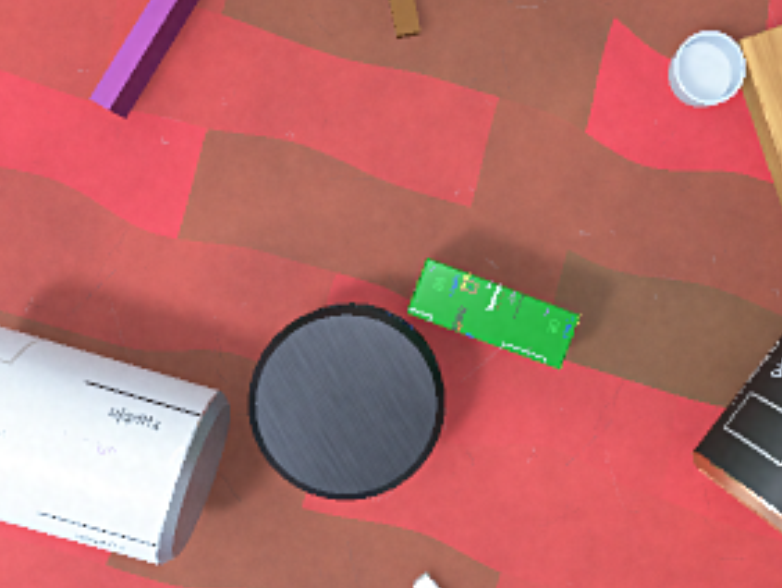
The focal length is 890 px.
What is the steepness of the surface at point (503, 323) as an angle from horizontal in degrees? Around 0°.
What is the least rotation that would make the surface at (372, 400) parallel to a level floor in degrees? Around 0°.
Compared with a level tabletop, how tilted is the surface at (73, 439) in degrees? Around 18°.
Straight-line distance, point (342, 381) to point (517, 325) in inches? Around 3in.
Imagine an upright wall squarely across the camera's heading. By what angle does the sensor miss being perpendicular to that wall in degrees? Around 2°.
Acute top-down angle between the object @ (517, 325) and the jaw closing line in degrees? Around 21°.
